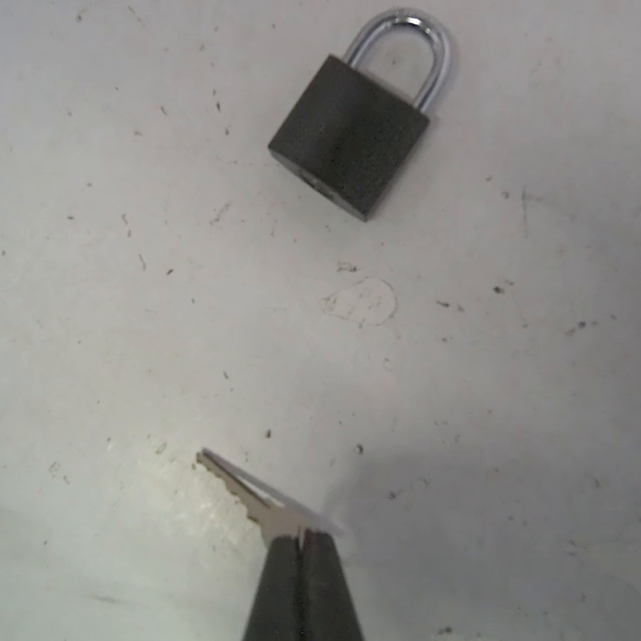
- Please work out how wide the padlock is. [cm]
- 3.1 cm
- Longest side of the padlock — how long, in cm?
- 5.7 cm
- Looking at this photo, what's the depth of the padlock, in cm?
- 11.9 cm
